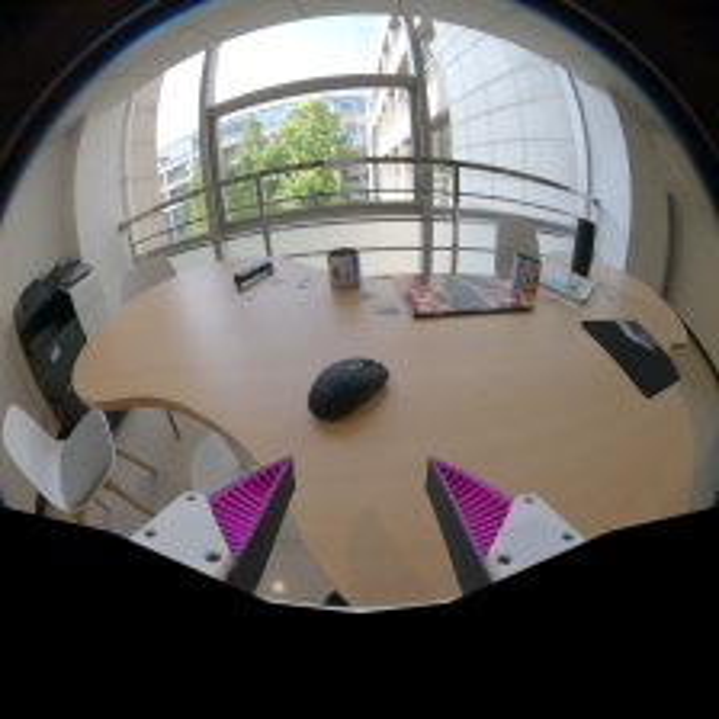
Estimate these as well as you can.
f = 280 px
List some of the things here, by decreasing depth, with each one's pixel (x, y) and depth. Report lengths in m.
1. white chair: [515, 235], 1.323 m
2. white chair: [155, 271], 1.177 m
3. white chair: [216, 463], 1.085 m
4. black stapler: [251, 274], 0.716 m
5. printed mug: [341, 264], 0.576 m
6. printed mug: [524, 274], 0.553 m
7. black computer mouse: [338, 389], 0.314 m

